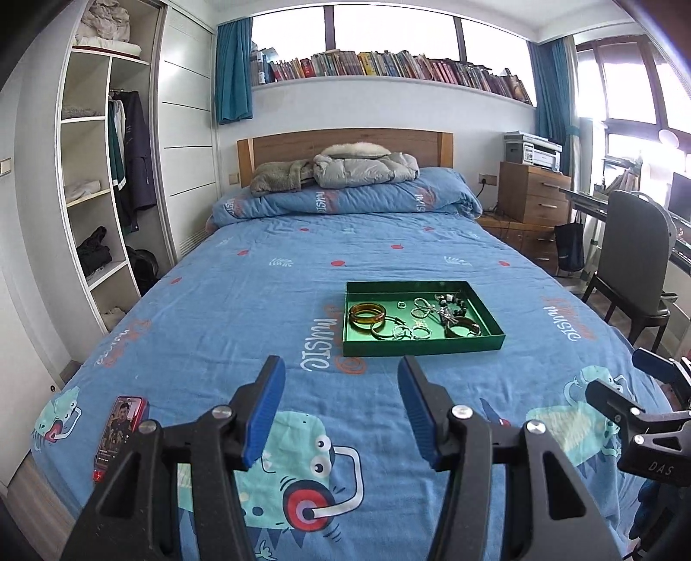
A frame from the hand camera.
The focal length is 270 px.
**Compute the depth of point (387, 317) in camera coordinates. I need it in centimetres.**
53.5 cm

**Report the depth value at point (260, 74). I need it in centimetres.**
140.3 cm

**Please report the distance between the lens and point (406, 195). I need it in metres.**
1.366 m

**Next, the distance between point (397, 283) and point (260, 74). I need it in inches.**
75.4 in

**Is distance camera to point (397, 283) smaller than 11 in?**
nope

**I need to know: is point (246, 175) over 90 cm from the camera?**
yep

